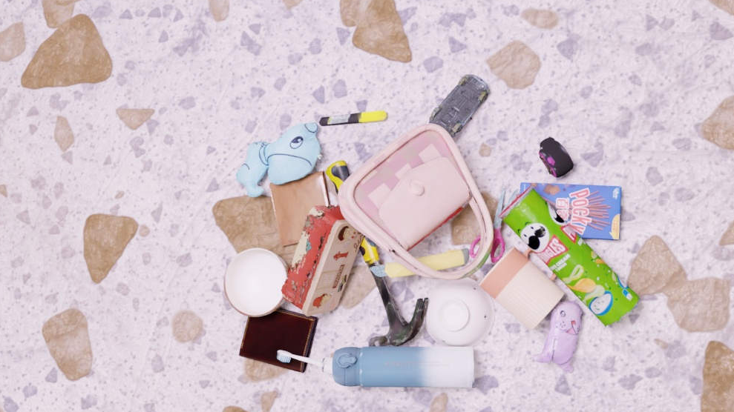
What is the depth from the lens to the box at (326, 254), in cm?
110.0
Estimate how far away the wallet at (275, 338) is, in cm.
115.6
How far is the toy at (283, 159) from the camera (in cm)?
117.3
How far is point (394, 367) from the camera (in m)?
1.03
